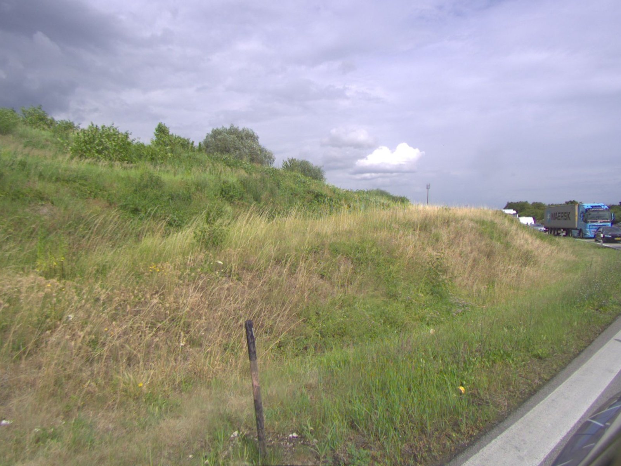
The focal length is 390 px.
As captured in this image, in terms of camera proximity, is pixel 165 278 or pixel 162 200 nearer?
pixel 165 278

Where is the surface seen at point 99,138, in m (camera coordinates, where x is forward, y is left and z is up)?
(16.22, 9.15, 3.92)

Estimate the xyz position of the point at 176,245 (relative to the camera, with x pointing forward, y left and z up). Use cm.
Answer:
(730, 258, -24)

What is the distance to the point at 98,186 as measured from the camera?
38.1 feet

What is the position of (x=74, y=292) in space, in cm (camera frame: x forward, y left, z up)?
(461, 291, -71)

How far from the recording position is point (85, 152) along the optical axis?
612 inches

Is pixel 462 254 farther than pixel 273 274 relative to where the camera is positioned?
Yes

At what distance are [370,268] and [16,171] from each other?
31.5 ft

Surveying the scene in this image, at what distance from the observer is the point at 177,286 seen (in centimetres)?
571

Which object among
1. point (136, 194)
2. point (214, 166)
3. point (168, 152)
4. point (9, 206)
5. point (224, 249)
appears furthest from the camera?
point (214, 166)

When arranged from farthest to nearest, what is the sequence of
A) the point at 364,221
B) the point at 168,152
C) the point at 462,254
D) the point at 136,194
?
the point at 168,152 > the point at 364,221 > the point at 462,254 > the point at 136,194

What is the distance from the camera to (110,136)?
55.3 ft

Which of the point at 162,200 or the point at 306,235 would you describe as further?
the point at 162,200

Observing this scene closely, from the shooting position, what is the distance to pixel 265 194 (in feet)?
60.5

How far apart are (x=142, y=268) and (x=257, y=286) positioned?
1.91m

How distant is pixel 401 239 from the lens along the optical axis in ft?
39.0

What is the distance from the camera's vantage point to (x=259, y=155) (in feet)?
241

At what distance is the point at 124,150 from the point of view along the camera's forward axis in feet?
65.3

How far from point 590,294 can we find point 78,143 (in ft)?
57.6

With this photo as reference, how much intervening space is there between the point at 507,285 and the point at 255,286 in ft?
24.3

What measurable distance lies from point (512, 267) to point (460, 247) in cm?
204

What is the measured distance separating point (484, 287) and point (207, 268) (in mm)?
7921

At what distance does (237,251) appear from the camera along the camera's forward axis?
7.99 metres
